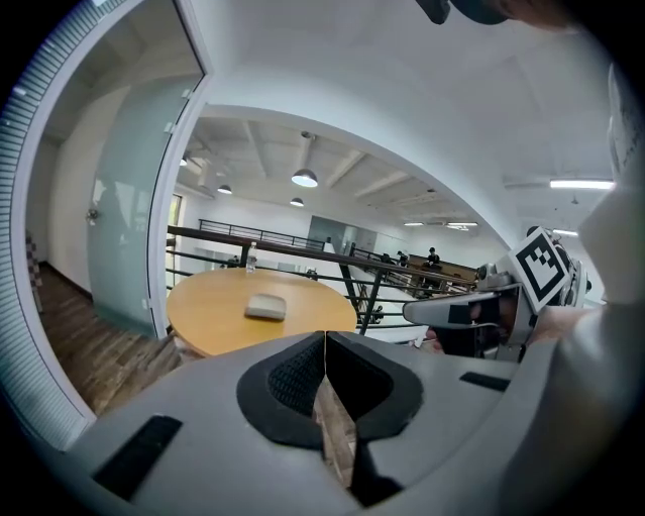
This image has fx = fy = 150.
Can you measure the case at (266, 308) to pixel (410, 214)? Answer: 786 centimeters
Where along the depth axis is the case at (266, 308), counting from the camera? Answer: 56 centimeters
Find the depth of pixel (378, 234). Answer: 719 centimeters
